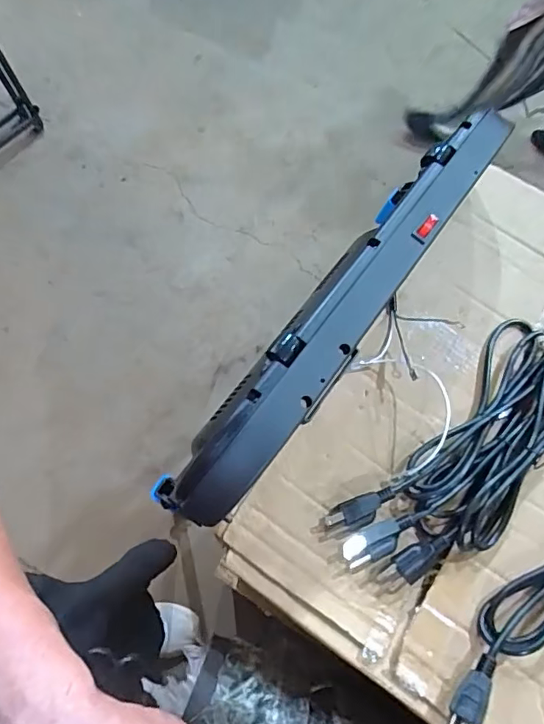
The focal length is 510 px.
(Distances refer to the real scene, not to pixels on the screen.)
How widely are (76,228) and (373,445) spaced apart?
1.484m

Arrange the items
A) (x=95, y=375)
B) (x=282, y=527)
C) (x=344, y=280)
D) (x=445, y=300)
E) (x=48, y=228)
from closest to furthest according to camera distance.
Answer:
(x=344, y=280), (x=282, y=527), (x=445, y=300), (x=95, y=375), (x=48, y=228)

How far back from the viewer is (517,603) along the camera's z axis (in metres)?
0.437

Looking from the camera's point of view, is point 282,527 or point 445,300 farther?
point 445,300

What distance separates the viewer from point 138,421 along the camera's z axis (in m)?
1.430

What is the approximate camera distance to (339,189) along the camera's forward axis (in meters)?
1.683

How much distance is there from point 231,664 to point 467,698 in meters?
0.205

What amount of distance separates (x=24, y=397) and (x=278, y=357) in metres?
1.296

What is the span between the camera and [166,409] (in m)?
1.432

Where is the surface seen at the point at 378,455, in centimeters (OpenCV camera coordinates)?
(10.1, 8.9, 48.6)

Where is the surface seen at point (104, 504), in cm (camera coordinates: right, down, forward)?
(-44.0, 37.3, 133.5)

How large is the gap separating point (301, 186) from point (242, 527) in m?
1.421

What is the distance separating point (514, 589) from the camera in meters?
0.441

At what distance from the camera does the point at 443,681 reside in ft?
1.349

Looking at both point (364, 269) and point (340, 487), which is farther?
point (340, 487)

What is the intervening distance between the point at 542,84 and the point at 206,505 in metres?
1.609

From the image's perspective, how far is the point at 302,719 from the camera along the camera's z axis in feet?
1.463

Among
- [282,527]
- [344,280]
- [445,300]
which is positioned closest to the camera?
[344,280]

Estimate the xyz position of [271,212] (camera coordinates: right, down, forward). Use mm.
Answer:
(-1, -487, 1658)

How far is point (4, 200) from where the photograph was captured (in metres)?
1.687

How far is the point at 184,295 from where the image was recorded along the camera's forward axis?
5.209ft

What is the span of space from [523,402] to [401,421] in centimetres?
12.3

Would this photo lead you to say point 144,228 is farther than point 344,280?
Yes
